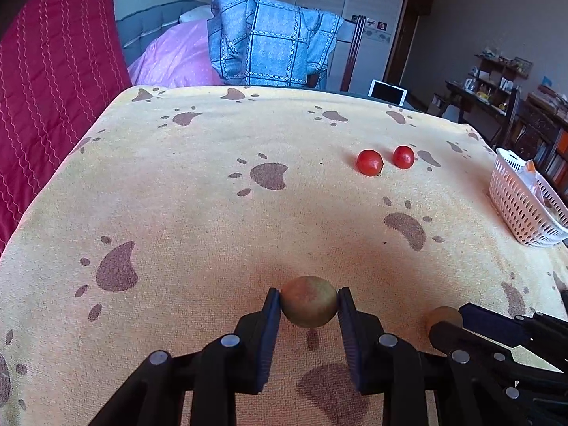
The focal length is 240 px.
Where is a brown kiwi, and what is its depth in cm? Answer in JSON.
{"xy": [307, 299], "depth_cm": 11.0}
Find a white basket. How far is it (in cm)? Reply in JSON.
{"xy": [516, 215], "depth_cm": 23.2}
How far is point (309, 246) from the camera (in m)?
0.183
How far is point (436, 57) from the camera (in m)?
2.986
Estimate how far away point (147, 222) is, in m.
0.164
